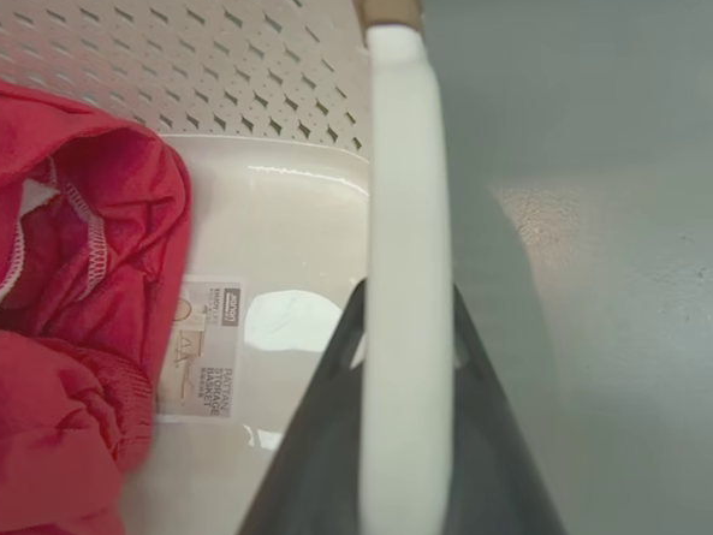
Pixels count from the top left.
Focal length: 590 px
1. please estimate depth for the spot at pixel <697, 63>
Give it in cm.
Close to 23.1 cm.
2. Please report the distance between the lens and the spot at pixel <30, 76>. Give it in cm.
Estimated at 23.3 cm.
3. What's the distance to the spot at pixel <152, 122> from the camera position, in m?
Roughly 0.250 m from the viewpoint.
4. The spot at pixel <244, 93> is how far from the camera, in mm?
The camera is 224 mm from the spot at pixel <244, 93>.
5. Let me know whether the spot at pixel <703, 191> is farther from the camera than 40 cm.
no
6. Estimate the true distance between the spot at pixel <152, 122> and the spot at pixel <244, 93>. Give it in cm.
Around 4.9 cm, point to point.
